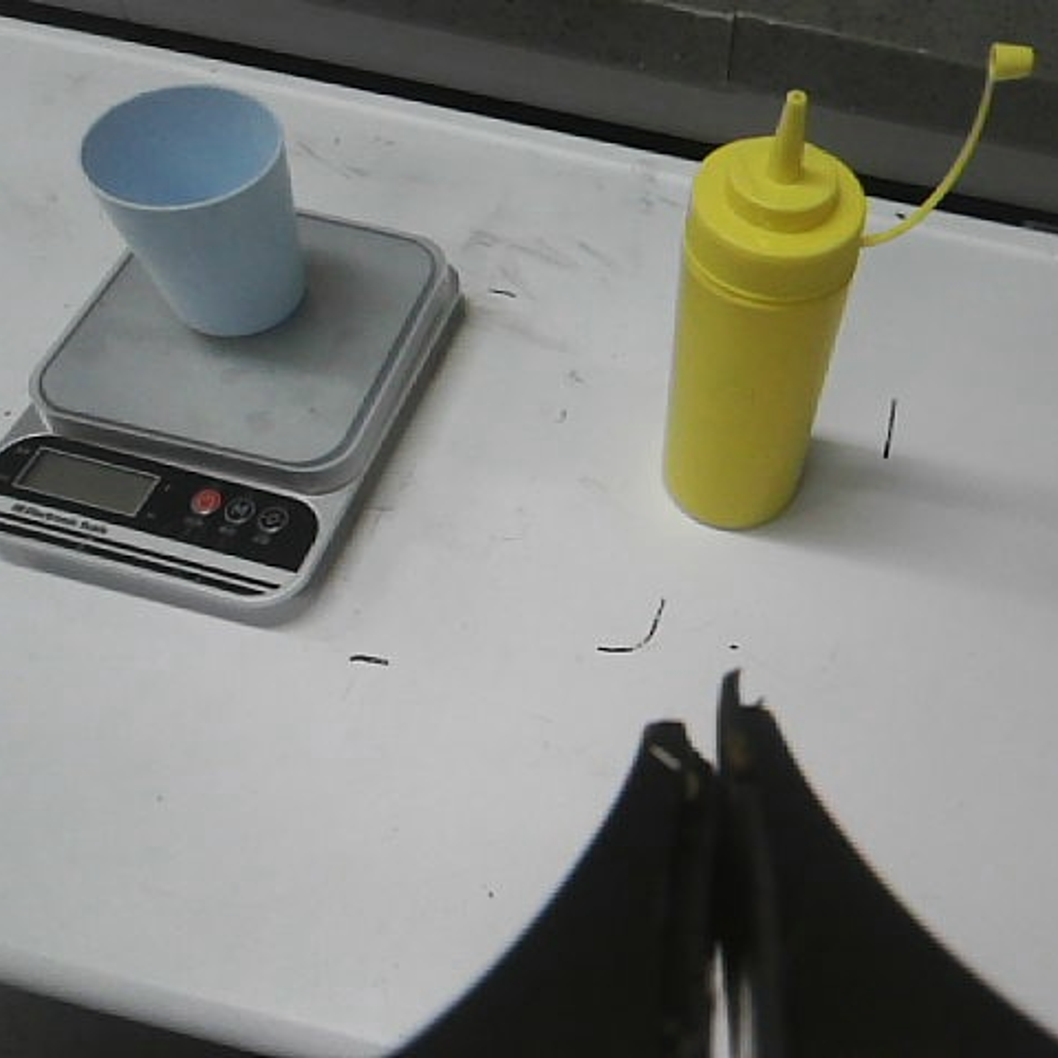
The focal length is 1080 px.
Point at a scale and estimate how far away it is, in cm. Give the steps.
Position in the image: (186, 468)
Opposite edges: (73, 322), (371, 480)
Apparent span = √((371 − 73)² + (480 − 322)²) = 337 px
True span ≈ 14.9 cm
Depth = focal length × true span / apparent span = 1080 × 14.9 / 337 = 47.8 cm
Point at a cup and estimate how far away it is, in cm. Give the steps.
Position in the image: (181, 164)
Opposite edges: (173, 89), (211, 333)
Apparent span = √((211 − 173)² + (333 − 89)²) = 247 px
True span ≈ 9.8 cm
Depth = focal length × true span / apparent span = 1080 × 9.8 / 247 = 42.9 cm
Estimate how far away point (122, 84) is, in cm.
63.1
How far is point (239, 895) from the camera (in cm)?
38.2
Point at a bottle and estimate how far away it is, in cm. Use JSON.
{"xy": [774, 230], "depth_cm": 35.6}
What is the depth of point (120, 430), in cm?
44.8
